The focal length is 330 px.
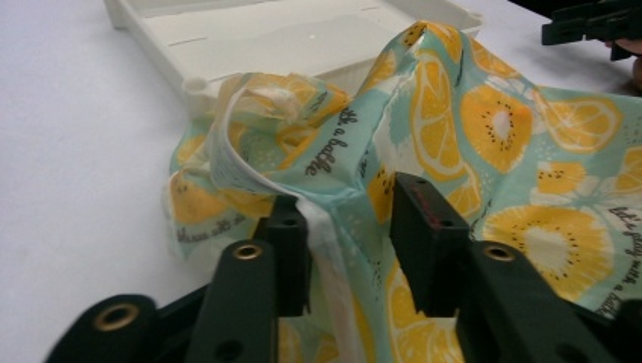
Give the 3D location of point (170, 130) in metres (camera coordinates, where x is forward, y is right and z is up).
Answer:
(0.223, -0.103, 0.035)

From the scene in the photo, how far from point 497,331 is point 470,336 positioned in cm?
1.4

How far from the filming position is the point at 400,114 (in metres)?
0.12

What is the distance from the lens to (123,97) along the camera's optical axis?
0.776 feet

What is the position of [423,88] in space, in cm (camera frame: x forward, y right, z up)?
(14.2, 4.4, 4.0)

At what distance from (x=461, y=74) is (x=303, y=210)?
147 mm

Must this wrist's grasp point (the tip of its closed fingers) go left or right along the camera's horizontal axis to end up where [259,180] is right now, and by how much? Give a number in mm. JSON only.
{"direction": "left", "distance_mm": 27}

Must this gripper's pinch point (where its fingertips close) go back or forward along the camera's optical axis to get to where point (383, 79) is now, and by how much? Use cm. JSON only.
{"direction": "forward", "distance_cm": 2.7}

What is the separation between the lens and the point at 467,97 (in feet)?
0.61

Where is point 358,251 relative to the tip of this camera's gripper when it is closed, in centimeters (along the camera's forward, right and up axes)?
(-2.3, 0.1, -1.2)

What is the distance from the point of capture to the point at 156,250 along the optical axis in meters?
0.17

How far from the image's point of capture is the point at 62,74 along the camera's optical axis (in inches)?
9.52

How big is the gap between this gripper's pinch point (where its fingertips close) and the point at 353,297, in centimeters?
3.4

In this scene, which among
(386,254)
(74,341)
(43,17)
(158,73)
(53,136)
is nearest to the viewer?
(74,341)

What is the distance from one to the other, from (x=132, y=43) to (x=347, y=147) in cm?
27.3

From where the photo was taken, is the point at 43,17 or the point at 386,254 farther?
the point at 43,17

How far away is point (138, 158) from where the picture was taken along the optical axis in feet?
0.67

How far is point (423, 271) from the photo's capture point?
3.11 inches

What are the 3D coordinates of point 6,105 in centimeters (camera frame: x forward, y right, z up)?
(21.5, -20.7, 5.1)

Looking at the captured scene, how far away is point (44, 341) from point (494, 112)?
24.8cm

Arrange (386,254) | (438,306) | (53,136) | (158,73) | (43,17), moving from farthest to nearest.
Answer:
(43,17)
(158,73)
(53,136)
(386,254)
(438,306)

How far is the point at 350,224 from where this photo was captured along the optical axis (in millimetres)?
91

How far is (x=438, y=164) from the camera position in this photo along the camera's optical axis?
152 mm

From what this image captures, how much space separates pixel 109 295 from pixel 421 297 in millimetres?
143

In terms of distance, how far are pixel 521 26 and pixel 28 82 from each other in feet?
1.86

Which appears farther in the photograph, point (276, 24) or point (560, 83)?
point (560, 83)
